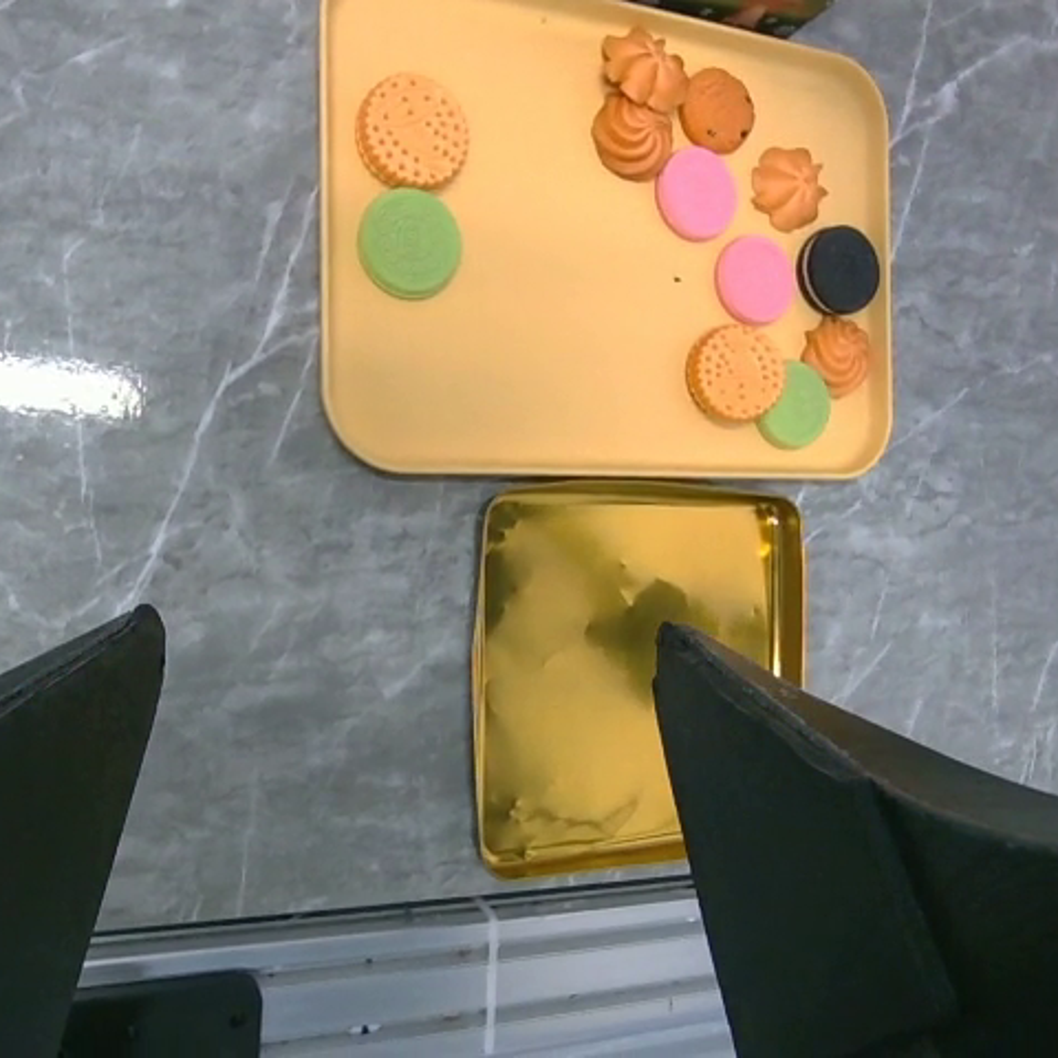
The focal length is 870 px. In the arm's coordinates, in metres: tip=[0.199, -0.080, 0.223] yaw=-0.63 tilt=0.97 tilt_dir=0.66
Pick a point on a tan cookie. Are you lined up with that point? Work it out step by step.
Tan cookie: pixel (415, 131)
Where the gripper would land, going straight down: (227, 594)
Error right in the picture ≈ 0.071 m
Error up in the picture ≈ 0.195 m
Picture right, in the arm's axes = (cos(yaw), sin(yaw)) = (cos(-0.63), sin(-0.63)) = (0.808, -0.589)
Picture up, in the arm's axes = (-sin(yaw), cos(yaw)) = (0.589, 0.808)
Move = error right × picture right + error up × picture up = 0.071 × (0.808, -0.589) + 0.195 × (0.589, 0.808) = (0.172, 0.116) m
Goal = tip + move = (0.199, -0.080) + (0.172, 0.116) = (0.371, 0.036) m
Length of the move = √(0.172² + 0.116²) = 0.207 m
Lined up (within 0.02 m)? 0.207 ≥ 0.02, so no
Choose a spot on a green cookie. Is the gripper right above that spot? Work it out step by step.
Green cookie: pixel (411, 245)
Where the gripper would land, going straight down: (227, 594)
Error right in the picture ≈ 0.070 m
Error up in the picture ≈ 0.148 m
Picture right, in the arm's axes = (cos(yaw), sin(yaw)) = (cos(-0.63), sin(-0.63)) = (0.808, -0.589)
Picture up, in the arm's axes = (-sin(yaw), cos(yaw)) = (0.589, 0.808)
Move = error right × picture right + error up × picture up = 0.070 × (0.808, -0.589) + 0.148 × (0.589, 0.808) = (0.144, 0.078) m
Goal = tip + move = (0.199, -0.080) + (0.144, 0.078) = (0.343, -0.002) m
Length of the move = √(0.144² + 0.078²) = 0.164 m
Lined up (within 0.02 m)? 0.164 ≥ 0.02, so no
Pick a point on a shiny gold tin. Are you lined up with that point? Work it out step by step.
Shiny gold tin: pixel (631, 664)
Where the gripper would land, going straight down: (227, 594)
Error right in the picture ≈ 0.189 m
Error up in the picture ≈ -0.033 m
Picture right, in the arm's axes = (cos(yaw), sin(yaw)) = (cos(-0.63), sin(-0.63)) = (0.808, -0.589)
Picture up, in the arm's axes = (-sin(yaw), cos(yaw)) = (0.589, 0.808)
Move = error right × picture right + error up × picture up = 0.189 × (0.808, -0.589) + (-0.033) × (0.589, 0.808) = (0.133, -0.138) m
Goal = tip + move = (0.199, -0.080) + (0.133, -0.138) = (0.332, -0.218) m
Length of the move = √(0.133² + (-0.138)²) = 0.192 m
Lined up (within 0.02 m)? 0.192 ≥ 0.02, so no
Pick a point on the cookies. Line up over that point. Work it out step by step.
Cookies: pixel (697, 192)
Where the gripper would land, going straight down: (227, 594)
Error right in the picture ≈ 0.217 m
Error up in the picture ≈ 0.195 m
Picture right, in the arm's axes = (cos(yaw), sin(yaw)) = (cos(-0.63), sin(-0.63)) = (0.808, -0.589)
Picture up, in the arm's axes = (-sin(yaw), cos(yaw)) = (0.589, 0.808)
Move = error right × picture right + error up × picture up = 0.217 × (0.808, -0.589) + 0.195 × (0.589, 0.808) = (0.290, 0.030) m
Goal = tip + move = (0.199, -0.080) + (0.290, 0.030) = (0.489, -0.050) m
Length of the move = √(0.290² + 0.030²) = 0.292 m
Lined up before moving (within 0.02 m)? 0.292 ≥ 0.02, so no
